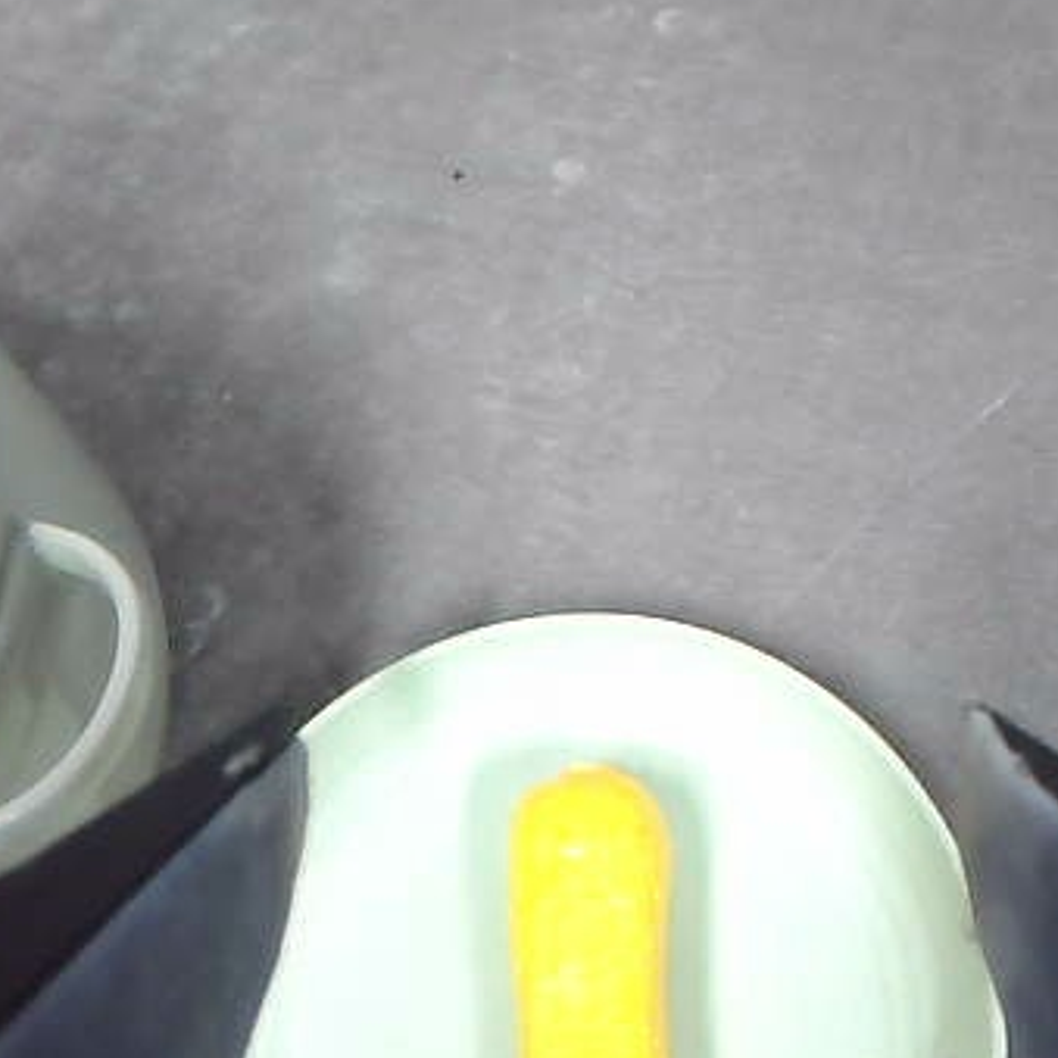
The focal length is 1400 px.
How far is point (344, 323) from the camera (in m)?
0.475
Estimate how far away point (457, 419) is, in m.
0.451
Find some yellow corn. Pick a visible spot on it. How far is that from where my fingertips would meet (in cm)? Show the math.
Where the fingertips would meet: pixel (632, 741), depth ≈ 13.4 cm
Yellow corn: pixel (591, 841), depth ≈ 33.4 cm
Ahead = object depth - fingertip depth = 33.4 - 13.4 = 20.0 cm
Right of the fingertips ≈ -1.0 cm
Down from the fingertips ≈ 6.2 cm
Straight-line distance = sqrt(ahead^2 + right^2 + down^2) = sqrt(20.0^2 + (-1.0)^2 + 6.2^2) = 21.0 cm
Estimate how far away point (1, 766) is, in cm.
27.7
